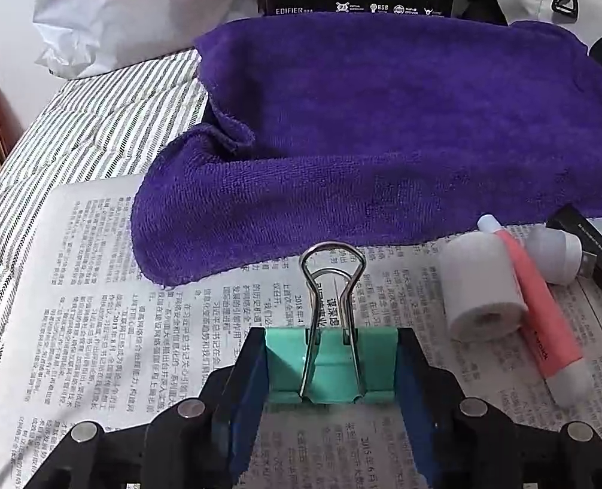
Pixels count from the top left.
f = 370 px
distance between the pink tube near (540, 315) and the spot at pixel (387, 236): 6.9 cm
depth of the white roll near (480, 290): 10.9 cm
the purple towel near (396, 128) depth estimate: 19.9 cm
distance from camera to the mint-green binder clip near (371, 361): 10.7 cm
lens-to-pink tube near (540, 315) distance: 11.1 cm
